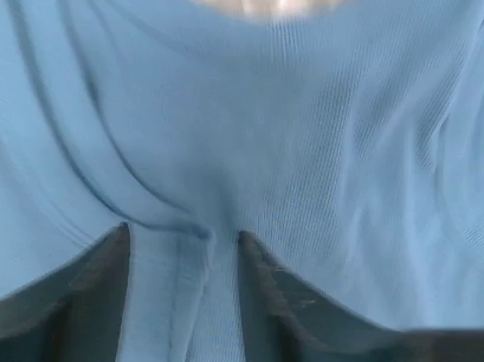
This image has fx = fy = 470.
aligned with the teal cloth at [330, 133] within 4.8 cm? no
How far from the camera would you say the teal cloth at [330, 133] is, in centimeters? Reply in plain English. The depth is 21.6 cm.
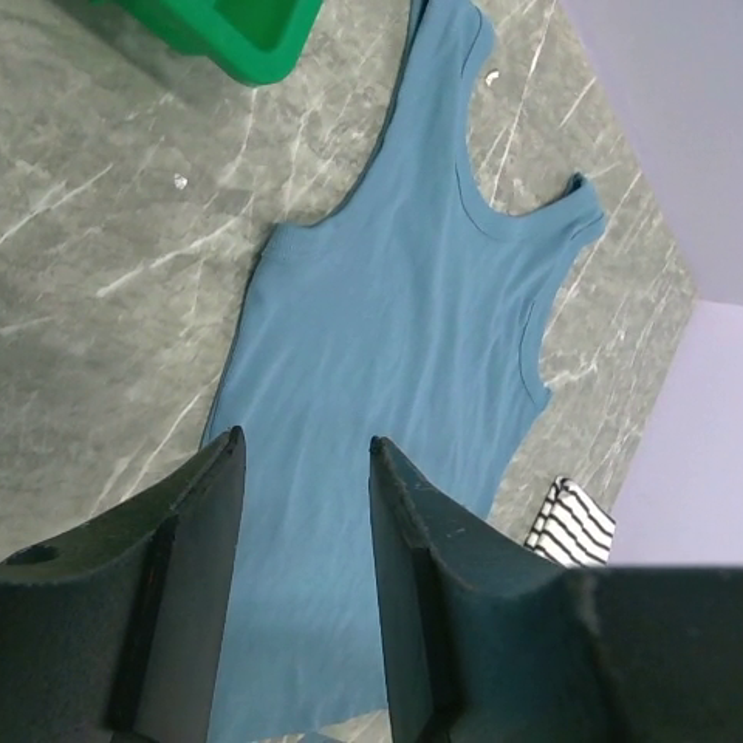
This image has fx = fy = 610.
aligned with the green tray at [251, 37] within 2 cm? no
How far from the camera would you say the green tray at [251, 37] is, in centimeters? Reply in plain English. The depth is 24.5 cm.
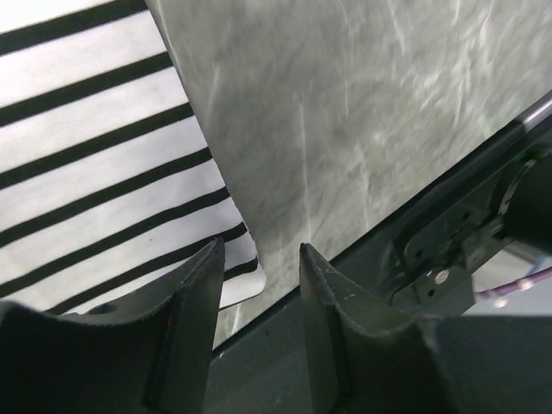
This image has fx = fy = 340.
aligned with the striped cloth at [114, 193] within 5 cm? no
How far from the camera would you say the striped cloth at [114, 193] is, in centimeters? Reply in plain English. The depth is 13.2 cm.
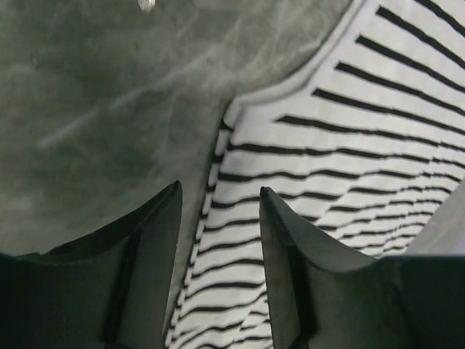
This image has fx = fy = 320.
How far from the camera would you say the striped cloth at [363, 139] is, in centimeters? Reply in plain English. The depth is 24.7 cm.
